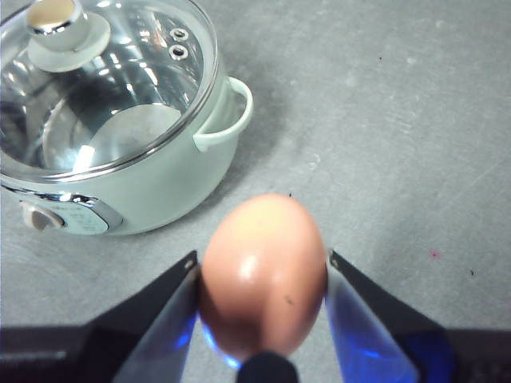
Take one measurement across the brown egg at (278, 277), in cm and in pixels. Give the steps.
Physical size ≈ 4.0 cm
Endpoints: (201, 277), (326, 277)
Size in pixels = 326 − 201 = 125 px
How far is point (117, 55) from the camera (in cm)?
41.1
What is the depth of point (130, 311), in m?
0.086
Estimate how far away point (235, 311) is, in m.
0.103
